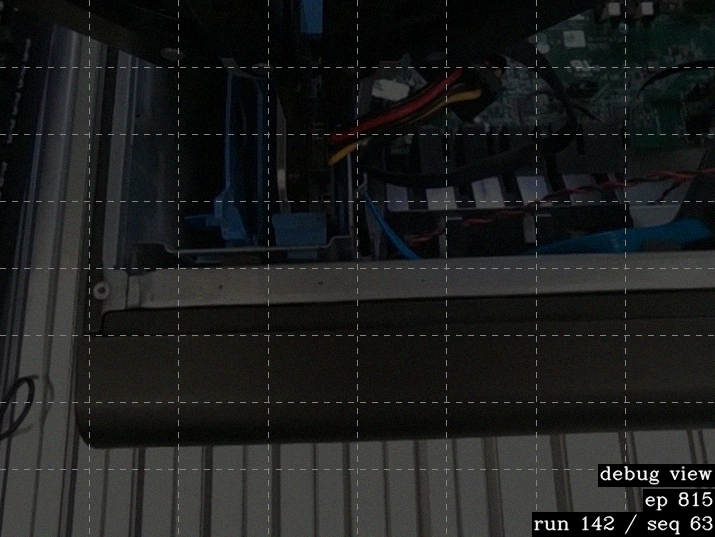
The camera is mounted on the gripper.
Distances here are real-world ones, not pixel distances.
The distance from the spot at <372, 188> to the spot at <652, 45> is nine inches.
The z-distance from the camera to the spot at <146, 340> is six inches.
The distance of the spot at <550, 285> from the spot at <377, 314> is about two inches.
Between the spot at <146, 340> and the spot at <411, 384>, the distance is three inches.
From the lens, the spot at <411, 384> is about six inches away.
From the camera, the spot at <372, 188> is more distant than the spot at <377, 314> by three inches.
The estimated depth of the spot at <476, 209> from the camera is eight inches.
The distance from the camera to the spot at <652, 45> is thirteen inches.
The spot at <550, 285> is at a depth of six inches.
